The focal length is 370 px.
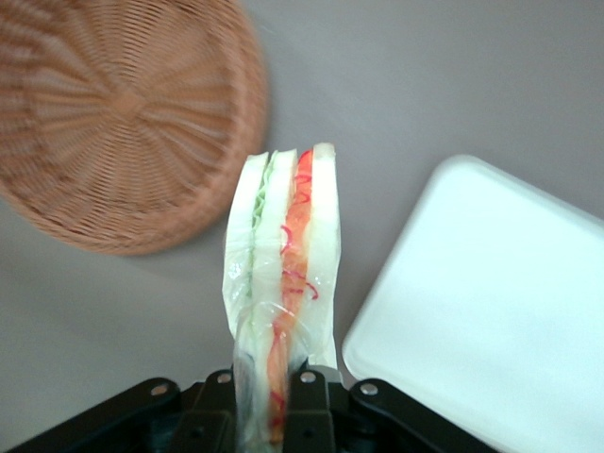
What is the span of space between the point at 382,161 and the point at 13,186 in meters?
0.372

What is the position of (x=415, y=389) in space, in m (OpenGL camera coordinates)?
(0.127, -0.180, -0.415)

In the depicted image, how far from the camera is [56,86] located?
1.242 feet

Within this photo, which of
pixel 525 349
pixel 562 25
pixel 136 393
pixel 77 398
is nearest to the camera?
pixel 136 393

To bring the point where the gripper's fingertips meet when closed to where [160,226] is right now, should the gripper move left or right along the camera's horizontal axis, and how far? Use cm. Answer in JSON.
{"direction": "left", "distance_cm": 13.2}

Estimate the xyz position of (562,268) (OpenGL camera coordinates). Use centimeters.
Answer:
(27.4, -3.9, -38.6)

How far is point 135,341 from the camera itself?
428 millimetres

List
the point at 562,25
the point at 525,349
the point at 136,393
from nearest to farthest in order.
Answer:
the point at 136,393 < the point at 562,25 < the point at 525,349

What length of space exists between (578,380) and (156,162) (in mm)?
516

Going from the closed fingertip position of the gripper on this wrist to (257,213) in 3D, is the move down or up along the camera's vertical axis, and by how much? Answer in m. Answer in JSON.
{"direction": "up", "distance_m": 0.060}

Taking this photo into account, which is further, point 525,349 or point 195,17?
point 525,349

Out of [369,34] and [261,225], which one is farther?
[369,34]

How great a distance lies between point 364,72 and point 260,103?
121 millimetres

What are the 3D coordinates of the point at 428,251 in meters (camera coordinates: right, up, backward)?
(0.133, -0.022, -0.392)

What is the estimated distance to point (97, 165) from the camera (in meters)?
0.385

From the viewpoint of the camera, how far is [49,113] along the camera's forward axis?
38.3 cm

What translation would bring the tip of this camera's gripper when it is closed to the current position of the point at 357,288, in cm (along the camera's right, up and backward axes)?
(7.0, -1.1, -24.1)

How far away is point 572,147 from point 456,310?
205mm

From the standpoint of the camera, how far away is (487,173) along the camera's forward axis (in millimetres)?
377

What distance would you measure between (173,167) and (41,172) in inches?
5.48

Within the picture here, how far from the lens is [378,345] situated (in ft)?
1.347

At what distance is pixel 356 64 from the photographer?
1.218 feet

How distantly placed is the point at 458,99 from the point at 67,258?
0.461 metres

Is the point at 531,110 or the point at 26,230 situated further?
the point at 26,230

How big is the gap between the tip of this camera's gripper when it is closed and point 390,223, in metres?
0.259

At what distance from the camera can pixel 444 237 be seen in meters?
0.389

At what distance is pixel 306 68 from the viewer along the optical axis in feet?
1.227
